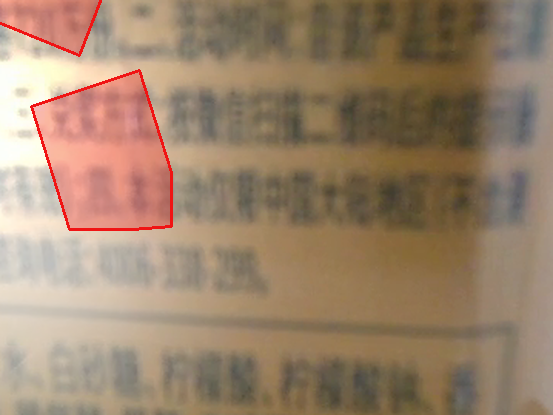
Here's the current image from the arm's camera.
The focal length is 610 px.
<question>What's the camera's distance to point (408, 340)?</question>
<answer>Approx. 5.2 cm.</answer>
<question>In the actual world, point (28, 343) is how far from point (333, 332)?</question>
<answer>Approx. 2.6 cm.</answer>
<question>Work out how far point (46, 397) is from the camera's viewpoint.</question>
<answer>Approx. 5.1 cm.</answer>
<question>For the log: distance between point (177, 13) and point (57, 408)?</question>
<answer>Approx. 3.5 cm.</answer>
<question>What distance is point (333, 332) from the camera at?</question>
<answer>Approx. 5.2 cm.</answer>
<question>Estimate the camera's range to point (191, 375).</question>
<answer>Approx. 5.1 cm.</answer>
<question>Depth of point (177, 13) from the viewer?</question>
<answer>Approx. 4.6 cm.</answer>
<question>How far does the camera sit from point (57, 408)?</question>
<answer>Approx. 5.1 cm.</answer>
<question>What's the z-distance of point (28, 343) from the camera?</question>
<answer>Approx. 5.1 cm.</answer>
